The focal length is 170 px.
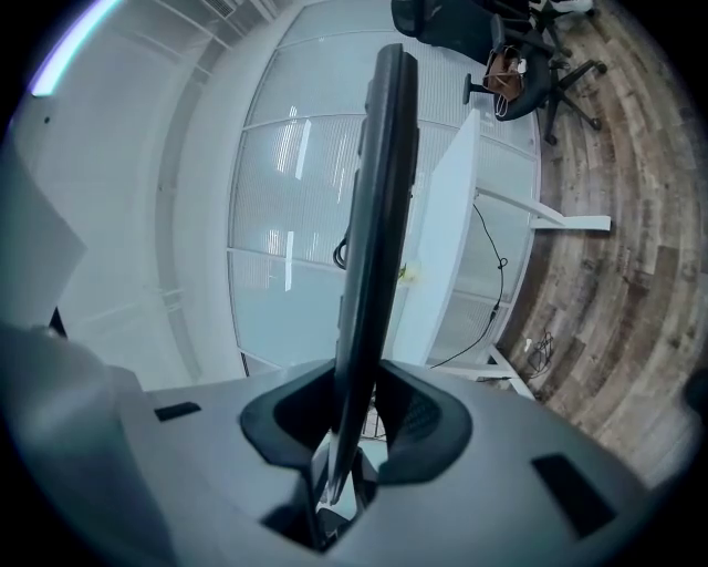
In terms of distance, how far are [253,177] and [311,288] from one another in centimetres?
99.0

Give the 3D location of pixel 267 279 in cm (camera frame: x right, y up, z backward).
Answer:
(-72.6, 0.2, -123.8)

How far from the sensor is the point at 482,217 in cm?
85.5

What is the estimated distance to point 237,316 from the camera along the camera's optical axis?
1423mm

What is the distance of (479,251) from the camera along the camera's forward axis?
90.7cm

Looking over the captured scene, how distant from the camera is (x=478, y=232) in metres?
0.882

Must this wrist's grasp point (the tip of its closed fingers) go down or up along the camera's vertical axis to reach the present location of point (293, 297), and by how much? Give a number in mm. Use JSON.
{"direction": "down", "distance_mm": 80}

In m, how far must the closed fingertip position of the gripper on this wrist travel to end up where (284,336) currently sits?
1.450

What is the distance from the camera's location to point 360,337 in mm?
73

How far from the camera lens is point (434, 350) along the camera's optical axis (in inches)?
44.09

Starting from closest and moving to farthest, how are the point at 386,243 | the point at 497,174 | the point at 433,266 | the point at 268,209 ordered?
1. the point at 386,243
2. the point at 433,266
3. the point at 497,174
4. the point at 268,209

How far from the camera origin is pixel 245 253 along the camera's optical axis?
4.030ft

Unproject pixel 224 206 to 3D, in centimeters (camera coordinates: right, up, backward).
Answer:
(-114.8, 62.8, -113.8)

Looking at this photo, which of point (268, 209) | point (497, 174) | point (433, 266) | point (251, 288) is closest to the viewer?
point (433, 266)

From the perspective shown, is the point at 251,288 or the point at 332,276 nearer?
the point at 332,276

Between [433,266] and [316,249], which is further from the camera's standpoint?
[316,249]

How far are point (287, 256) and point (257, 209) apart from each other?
453 mm

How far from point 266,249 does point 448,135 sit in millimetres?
1467

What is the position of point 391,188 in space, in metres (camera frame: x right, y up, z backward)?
(0.013, 0.036, -0.060)

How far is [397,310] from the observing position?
1091 mm

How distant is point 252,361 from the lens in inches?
62.56

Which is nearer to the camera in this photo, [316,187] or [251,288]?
[316,187]

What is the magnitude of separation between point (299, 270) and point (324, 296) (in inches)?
10.21

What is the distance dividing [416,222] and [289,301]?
106.5 cm

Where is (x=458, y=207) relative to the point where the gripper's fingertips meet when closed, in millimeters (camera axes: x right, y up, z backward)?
(283, 252, -293)

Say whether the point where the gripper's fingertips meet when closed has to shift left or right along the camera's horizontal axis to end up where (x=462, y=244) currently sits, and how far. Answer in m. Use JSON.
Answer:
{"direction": "right", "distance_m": 0.272}

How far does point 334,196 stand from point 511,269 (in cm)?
125.7
